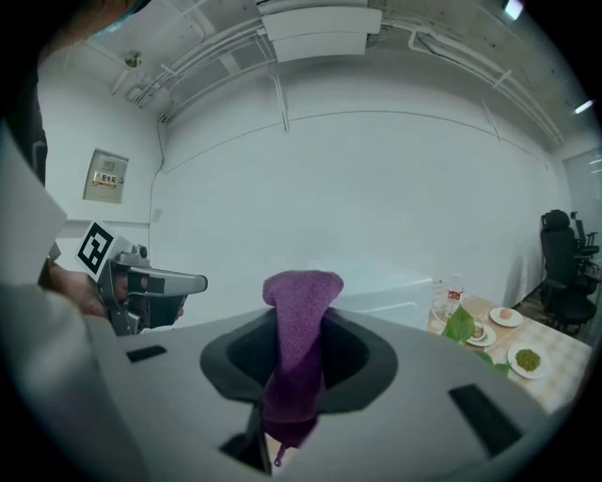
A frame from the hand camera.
camera proximity the cloth @ (299, 329) vs the spot at (287, 239): cloth @ (299, 329)
the spot at (192, 206) z distance from camera (mm): 1228
sensor-to-spot at (342, 232) distance (mm): 965
relative depth the spot at (258, 133) wrt the spot at (400, 320) (mm): 835
camera range to the spot at (286, 316) (mm): 77
estimated depth of the spot at (182, 168) (mm): 1276
